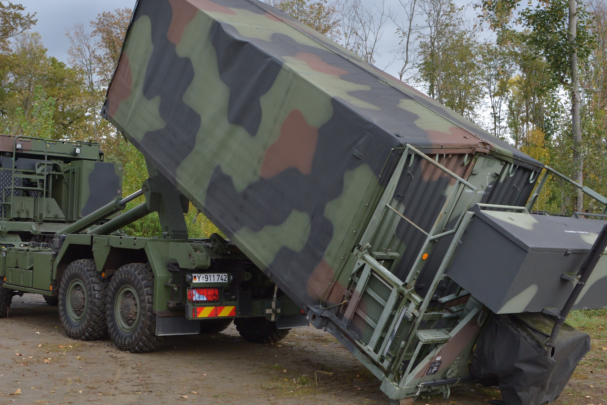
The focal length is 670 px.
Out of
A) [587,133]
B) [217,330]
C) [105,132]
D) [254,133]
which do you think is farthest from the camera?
[105,132]

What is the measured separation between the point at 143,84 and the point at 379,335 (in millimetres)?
4557

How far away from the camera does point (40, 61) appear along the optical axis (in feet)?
121

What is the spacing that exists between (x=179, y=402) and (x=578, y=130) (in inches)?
591

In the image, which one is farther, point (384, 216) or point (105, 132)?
point (105, 132)

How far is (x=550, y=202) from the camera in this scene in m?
21.8

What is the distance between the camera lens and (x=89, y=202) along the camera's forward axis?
38.7 feet

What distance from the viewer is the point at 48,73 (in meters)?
37.0

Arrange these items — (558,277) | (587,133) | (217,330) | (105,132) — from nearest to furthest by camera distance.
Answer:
(558,277), (217,330), (587,133), (105,132)

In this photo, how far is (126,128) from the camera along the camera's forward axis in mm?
8644

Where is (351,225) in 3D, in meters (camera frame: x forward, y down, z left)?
(5.96, 0.20, -0.43)

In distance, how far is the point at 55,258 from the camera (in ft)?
32.1

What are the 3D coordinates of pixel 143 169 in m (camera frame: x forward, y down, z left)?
(17.26, -0.85, 4.17)

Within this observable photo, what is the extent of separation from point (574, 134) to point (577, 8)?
11.9 ft

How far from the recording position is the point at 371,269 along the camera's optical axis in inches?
232

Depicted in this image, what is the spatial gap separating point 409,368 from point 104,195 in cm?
773

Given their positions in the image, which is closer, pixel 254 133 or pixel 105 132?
pixel 254 133

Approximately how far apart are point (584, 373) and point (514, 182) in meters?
2.78

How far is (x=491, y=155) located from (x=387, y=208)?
1.33 metres

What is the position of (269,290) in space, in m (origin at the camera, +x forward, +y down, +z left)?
(8.60, 1.13, 0.44)

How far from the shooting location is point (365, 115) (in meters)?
6.05

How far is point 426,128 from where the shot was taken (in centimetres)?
625
